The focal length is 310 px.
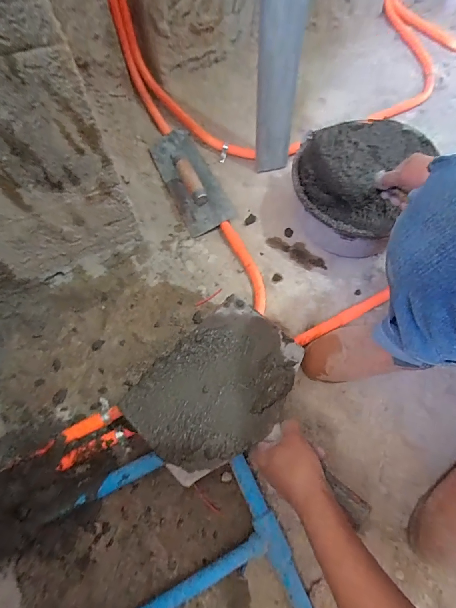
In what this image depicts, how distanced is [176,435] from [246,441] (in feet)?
0.309

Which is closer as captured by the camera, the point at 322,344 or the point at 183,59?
the point at 322,344

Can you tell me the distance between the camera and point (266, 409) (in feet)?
1.417

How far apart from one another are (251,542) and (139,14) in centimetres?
103.9

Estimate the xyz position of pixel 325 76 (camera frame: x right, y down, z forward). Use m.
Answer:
(0.270, -0.631, 0.868)

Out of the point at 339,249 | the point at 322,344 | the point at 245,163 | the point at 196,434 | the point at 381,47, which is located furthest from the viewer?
the point at 381,47

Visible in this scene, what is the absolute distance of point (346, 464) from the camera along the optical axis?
0.508m

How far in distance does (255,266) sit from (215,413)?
1.015 feet

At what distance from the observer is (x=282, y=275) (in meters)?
0.640

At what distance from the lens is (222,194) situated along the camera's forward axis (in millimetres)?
689

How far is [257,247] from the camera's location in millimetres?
671

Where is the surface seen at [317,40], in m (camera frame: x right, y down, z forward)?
(0.258, -0.761, 0.904)

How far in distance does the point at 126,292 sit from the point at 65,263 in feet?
0.382

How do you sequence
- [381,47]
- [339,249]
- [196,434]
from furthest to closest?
[381,47], [339,249], [196,434]

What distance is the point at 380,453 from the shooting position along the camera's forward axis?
1.704 feet

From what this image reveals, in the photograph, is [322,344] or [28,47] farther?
[322,344]

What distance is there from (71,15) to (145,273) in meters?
0.556

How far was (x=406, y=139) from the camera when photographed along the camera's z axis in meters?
0.626

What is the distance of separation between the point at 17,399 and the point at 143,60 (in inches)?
31.53

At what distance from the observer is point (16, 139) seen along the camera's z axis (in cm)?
36.9

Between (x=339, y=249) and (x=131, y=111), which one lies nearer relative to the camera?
(x=339, y=249)

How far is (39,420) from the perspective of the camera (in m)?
0.510

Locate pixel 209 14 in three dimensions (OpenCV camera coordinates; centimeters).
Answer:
(-4.7, -73.3, 79.2)
